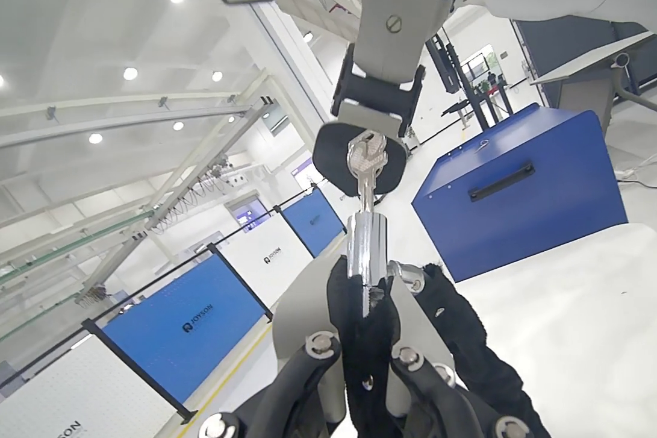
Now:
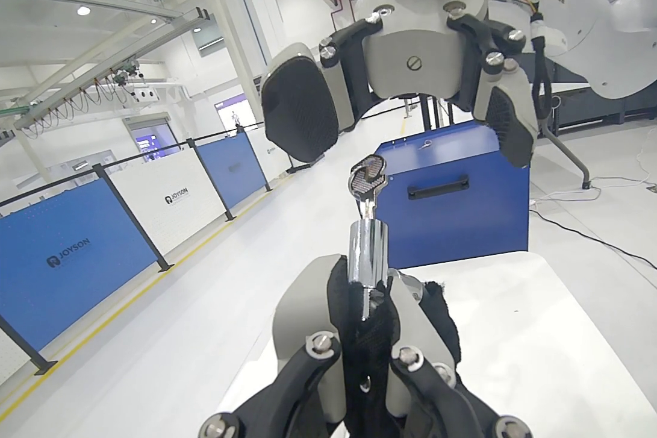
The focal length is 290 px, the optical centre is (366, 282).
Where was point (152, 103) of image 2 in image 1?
[244, 185]
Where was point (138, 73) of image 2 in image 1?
[229, 164]
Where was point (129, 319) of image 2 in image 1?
[249, 367]
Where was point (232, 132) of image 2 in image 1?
[308, 190]
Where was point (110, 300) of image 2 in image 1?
[233, 353]
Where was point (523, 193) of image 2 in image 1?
[604, 162]
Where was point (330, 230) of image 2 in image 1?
[409, 255]
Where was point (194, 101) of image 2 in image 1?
[275, 174]
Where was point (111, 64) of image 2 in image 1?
[207, 162]
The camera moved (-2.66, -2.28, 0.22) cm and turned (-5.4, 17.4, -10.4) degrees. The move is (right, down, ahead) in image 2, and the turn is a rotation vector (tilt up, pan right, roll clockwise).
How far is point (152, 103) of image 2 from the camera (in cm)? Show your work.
In image 1: (244, 185)
Lens distortion: too large to triangulate
Depth ≈ 488.8 cm
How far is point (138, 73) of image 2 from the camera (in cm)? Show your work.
In image 1: (229, 164)
Lens distortion: too large to triangulate
Depth ≈ 463.9 cm
